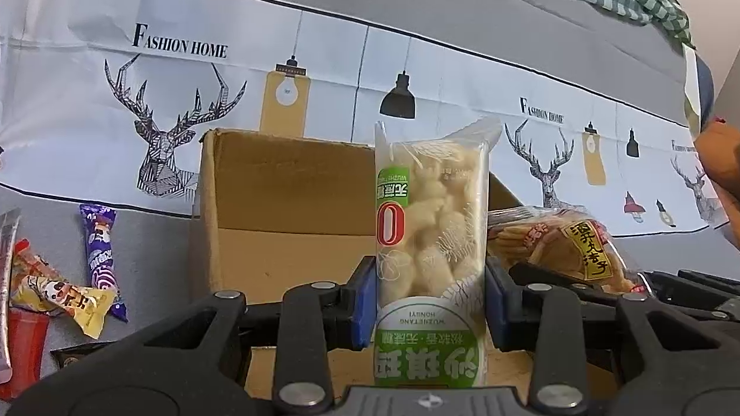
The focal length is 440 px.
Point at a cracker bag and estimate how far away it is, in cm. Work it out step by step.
Pixel: (430, 184)
Edges: (377, 252), (485, 253)
Apparent span = √((485 - 377)² + (253 - 252)²) = 108 px
Actual span ≈ 3.5 cm
Distance from the camera = focal length · actual span / apparent span = 440 · 3.5 / 108 = 14.3 cm
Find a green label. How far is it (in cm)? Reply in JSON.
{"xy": [423, 343], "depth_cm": 13.0}
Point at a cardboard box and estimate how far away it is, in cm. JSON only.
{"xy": [283, 208], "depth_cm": 38.2}
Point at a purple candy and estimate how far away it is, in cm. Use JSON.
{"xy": [97, 216], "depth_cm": 30.1}
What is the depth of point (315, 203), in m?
0.40
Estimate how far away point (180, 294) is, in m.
0.31
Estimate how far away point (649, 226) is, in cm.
85.9
